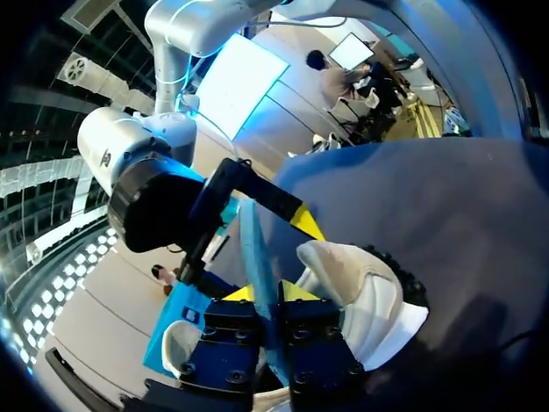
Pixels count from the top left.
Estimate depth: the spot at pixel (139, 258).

Looks like 195.6 cm.

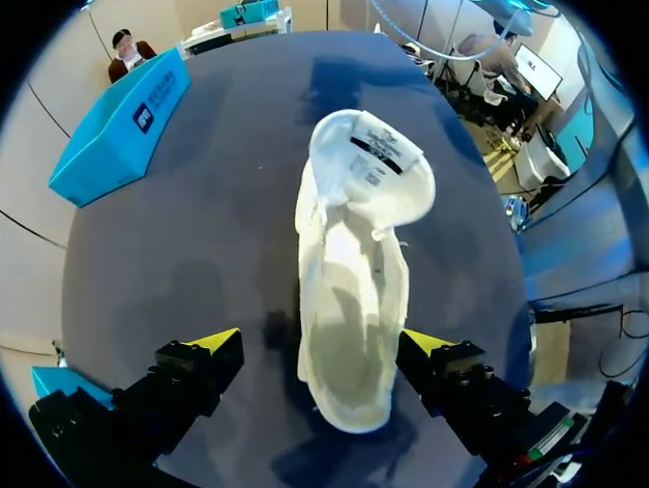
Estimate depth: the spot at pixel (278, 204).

Looks like 27.3 cm.

